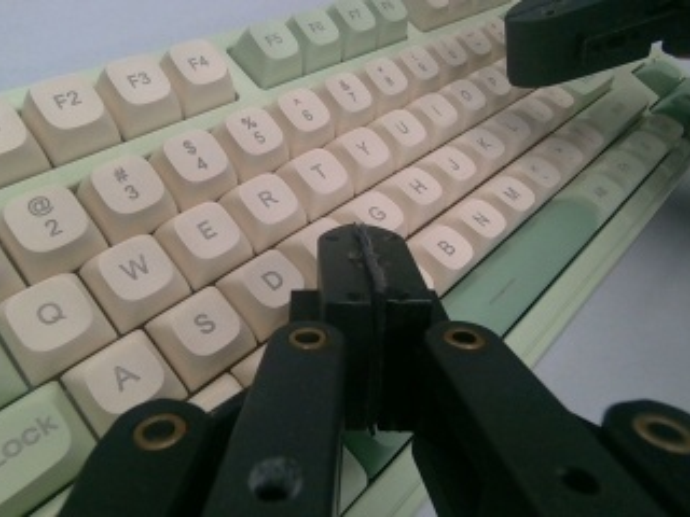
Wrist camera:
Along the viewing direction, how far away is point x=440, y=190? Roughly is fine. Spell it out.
fourteen centimetres
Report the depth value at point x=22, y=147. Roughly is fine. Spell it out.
ten centimetres
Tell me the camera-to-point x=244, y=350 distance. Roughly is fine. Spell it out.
ten centimetres
